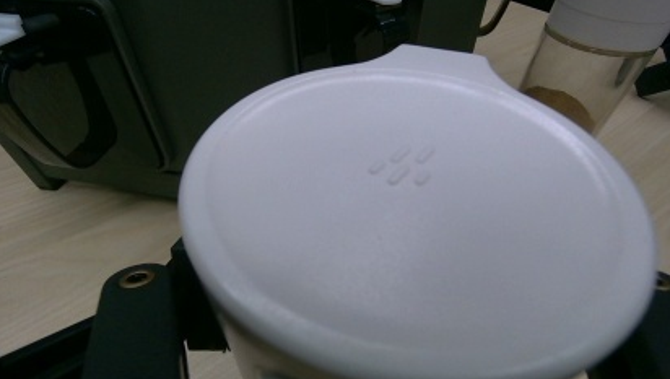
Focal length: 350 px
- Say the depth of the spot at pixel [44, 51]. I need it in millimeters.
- 141mm, roughly.
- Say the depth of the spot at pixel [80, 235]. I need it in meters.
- 0.206m or so.
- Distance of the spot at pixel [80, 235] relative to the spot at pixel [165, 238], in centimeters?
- approx 4.9cm
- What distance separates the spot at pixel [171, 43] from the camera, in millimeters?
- It's 154mm away.
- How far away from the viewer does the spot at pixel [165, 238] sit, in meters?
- About 0.207m from the camera.
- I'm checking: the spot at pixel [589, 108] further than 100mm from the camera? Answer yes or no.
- Yes.
